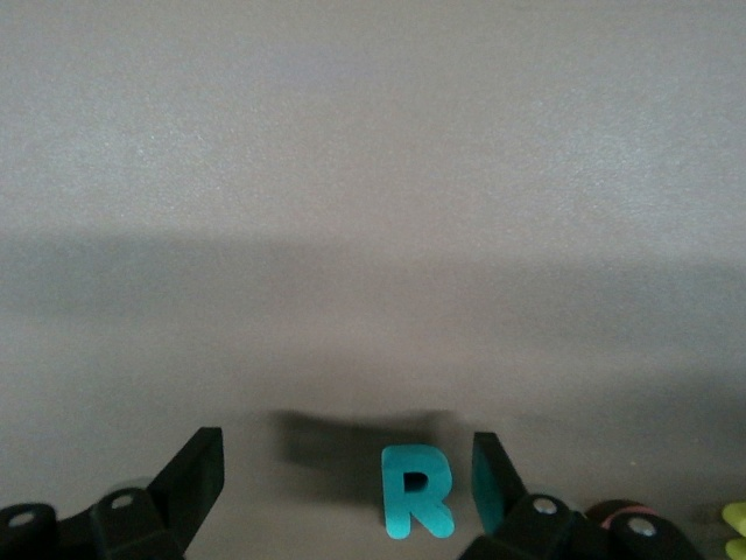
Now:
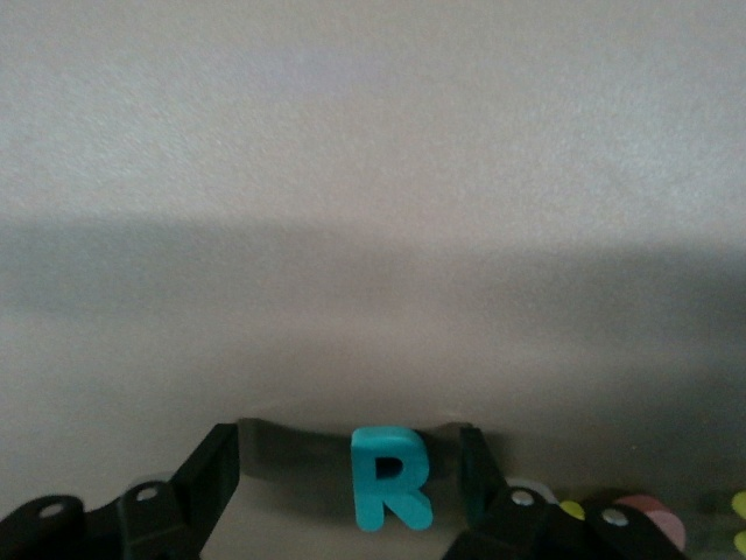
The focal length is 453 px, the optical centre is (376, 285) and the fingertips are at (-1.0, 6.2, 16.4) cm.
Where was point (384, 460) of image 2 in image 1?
[412, 475]
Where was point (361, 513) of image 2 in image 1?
[390, 522]
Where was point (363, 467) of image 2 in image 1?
[392, 481]
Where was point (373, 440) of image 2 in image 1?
[401, 457]
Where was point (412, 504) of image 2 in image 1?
[436, 515]
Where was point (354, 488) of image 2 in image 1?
[385, 498]
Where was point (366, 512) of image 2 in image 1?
[395, 522]
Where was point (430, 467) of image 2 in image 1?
[452, 481]
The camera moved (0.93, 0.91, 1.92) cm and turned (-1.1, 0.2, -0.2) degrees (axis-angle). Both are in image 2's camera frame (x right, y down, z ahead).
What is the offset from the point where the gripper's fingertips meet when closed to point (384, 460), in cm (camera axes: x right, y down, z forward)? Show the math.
Match in image 1: (412, 475)
Lens distortion: small
With the camera's turn undone = (412, 475) rotated by (1.1, -0.2, 0.2) degrees = (409, 465)
Shift in x = 409 - 384 = 25 px
Pixels from centre = 409 - 376 = 33 px
Depth = (focal length · move right - pixels from centre · move ahead) / shift = (453 · 0.93 - 33 · 1.92) / 25 = (421.29 - 63.36) / 25 = 357.93 / 25 = 14.3 cm
Right of the camera = (x - centre x) · depth / focal length = (384 - 376) · 14.3 / 453 = 0.3 cm
Down from the camera = (y - centre y) · depth / focal length = (460 - 285) · 14.3 / 453 = 5.5 cm
From the fingertips = (right, down, depth) - fingertips = (0.3, 5.5, 14.3) - (-1.0, 6.2, 16.4) = (1.3, -0.7, -2.1) cm
Between the fingers? yes
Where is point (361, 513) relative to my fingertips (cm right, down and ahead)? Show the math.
Match in image 1: (390, 522)
Lens distortion: small
With the camera's turn undone = (390, 522) rotated by (1.1, -0.2, 0.2) degrees = (387, 511)
Shift in x = 387 - 361 = 26 px
Pixels from centre = 387 - 376 = 11 px
Depth = (focal length · move right - pixels from centre · move ahead) / shift = (453 · 0.93 - 11 · 1.92) / 26 = (421.29 - 21.12) / 26 = 400.17 / 26 = 15.4 cm
Right of the camera = (x - centre x) · depth / focal length = (361 - 376) · 15.4 / 453 = -0.5 cm
Down from the camera = (y - centre y) · depth / focal length = (513 - 285) · 15.4 / 453 = 7.8 cm
From the fingertips = (right, down, depth) - fingertips = (-0.5, 7.8, 15.4) - (-1.0, 6.2, 16.4) = (0.5, 1.6, -1.0) cm
Between the fingers? maybe
